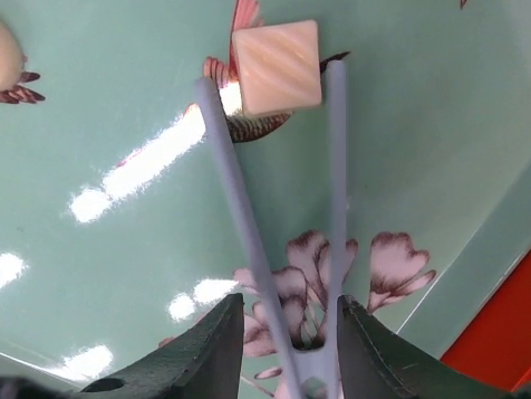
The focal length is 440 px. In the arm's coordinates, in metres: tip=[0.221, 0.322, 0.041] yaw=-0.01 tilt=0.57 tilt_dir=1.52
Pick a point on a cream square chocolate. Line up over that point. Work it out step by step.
Cream square chocolate: pixel (279, 58)
Going straight down, the gripper lands at: (288, 278)
Gap right in the image ~ -0.003 m
Gap up in the image ~ 0.077 m
Image right, in the arm's axes = (cos(yaw), sin(yaw)) = (cos(-0.01), sin(-0.01)) = (1.000, -0.010)
Image up, in the arm's axes = (-sin(yaw), cos(yaw)) = (0.010, 1.000)
Move = gap right * image right + gap up * image up = -0.003 * (1.000, -0.010) + 0.077 * (0.010, 1.000) = (-0.002, 0.077) m
Goal = tip + move = (0.221, 0.322) + (-0.002, 0.077) = (0.219, 0.399) m
Distance to move = sqrt((-0.002)**2 + 0.077**2) = 0.077 m
Lined up already (within 0.02 m)? 0.077 >= 0.02, so no
